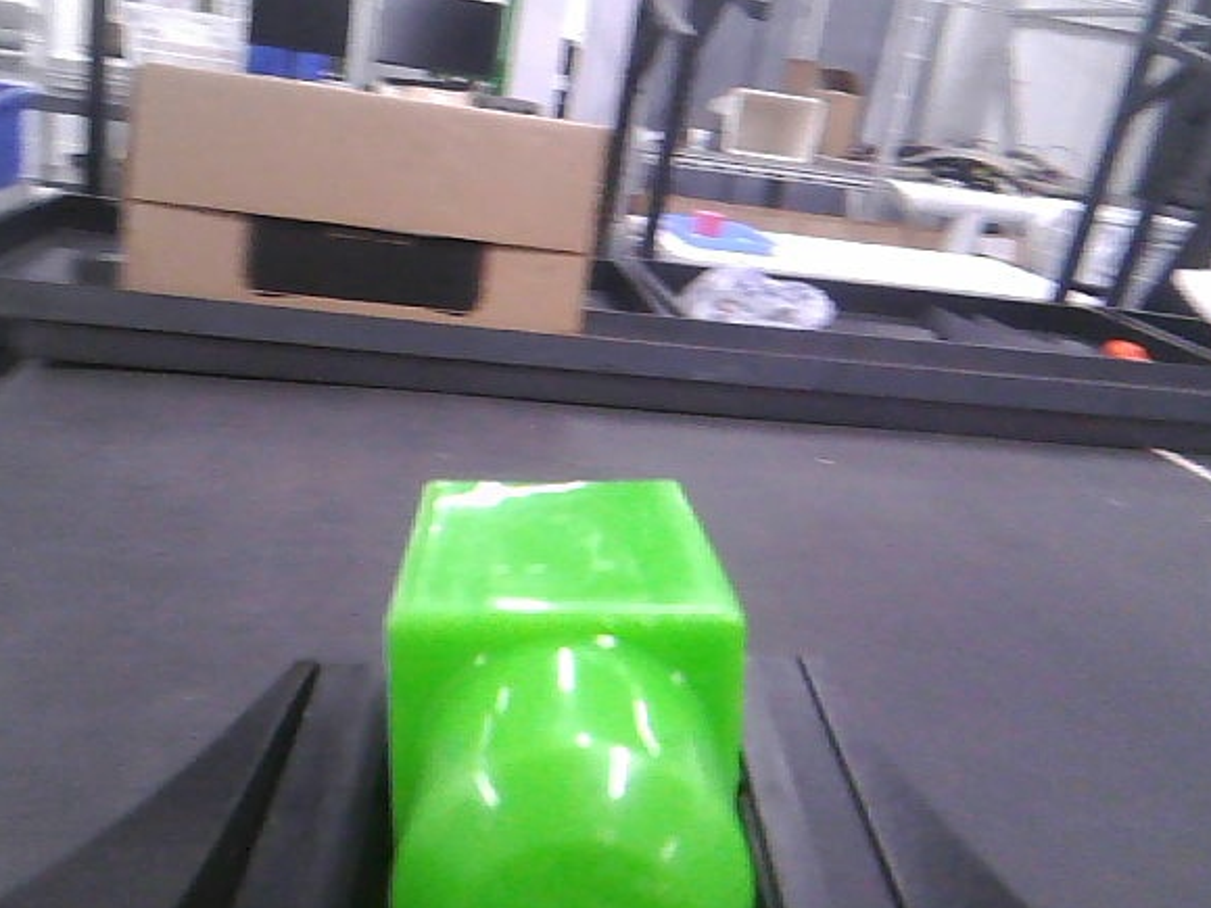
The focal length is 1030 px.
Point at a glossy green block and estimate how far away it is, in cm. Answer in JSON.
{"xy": [566, 620], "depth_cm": 9.7}
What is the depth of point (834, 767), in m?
0.100
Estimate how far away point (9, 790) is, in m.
0.484
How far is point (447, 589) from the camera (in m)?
0.102
